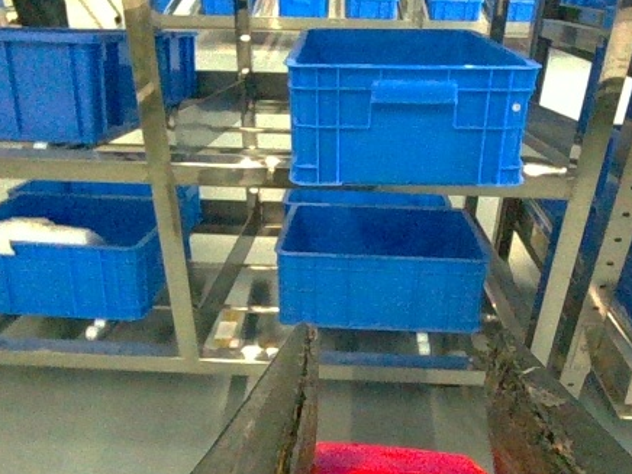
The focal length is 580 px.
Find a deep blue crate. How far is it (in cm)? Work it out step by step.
Location: (360, 267)
Edges: (278, 265), (486, 272)
Size in pixels = sqrt((486 - 278)^2 + (272 - 265)^2) = 208 px
Physical size: about 40.4 cm
Depth = focal length * physical size / size in pixels = 580 * 40.4 / 208 = 112.7 cm
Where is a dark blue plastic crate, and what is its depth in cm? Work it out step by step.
Location: (9, 84)
Edges: (2, 140), (5, 30)
Size in pixels = sqrt((5 - 2)^2 + (140 - 30)^2) = 110 px
Physical size: about 17.6 cm
Depth = focal length * physical size / size in pixels = 580 * 17.6 / 110 = 92.8 cm
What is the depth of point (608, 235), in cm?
96.4
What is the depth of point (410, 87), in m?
0.710
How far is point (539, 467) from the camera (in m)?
0.071
